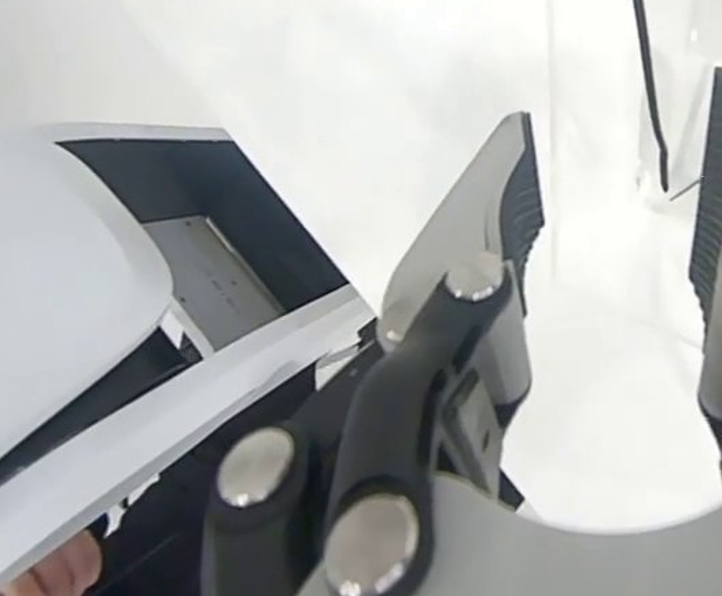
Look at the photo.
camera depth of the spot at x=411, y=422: 7.9 cm.
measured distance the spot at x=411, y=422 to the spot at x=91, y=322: 36.4 cm.
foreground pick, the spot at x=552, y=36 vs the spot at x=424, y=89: The spot at x=552, y=36.
